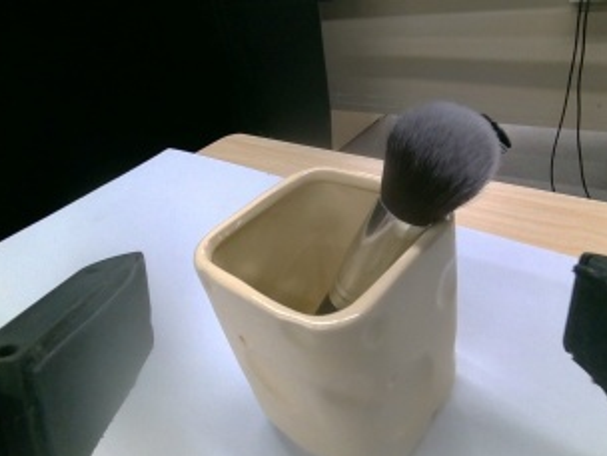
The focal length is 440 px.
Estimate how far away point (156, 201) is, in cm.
45.3
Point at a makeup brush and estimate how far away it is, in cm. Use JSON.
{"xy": [448, 143], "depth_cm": 12.8}
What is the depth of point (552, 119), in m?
1.265
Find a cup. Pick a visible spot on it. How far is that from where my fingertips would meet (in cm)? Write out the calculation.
Where the fingertips would meet: at (351, 264), depth ≈ 11.2 cm
Cup: at (348, 371), depth ≈ 13.8 cm
Forward = object depth - fingertip depth = 13.8 - 11.2 = 2.6 cm
Right of the fingertips ≈ 0.1 cm
Down from the fingertips ≈ 3.5 cm
Distance = sqrt(forward^2 + right^2 + down^2) = sqrt(2.6^2 + 0.1^2 + 3.5^2) = 4.4 cm
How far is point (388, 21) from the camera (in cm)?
136.7
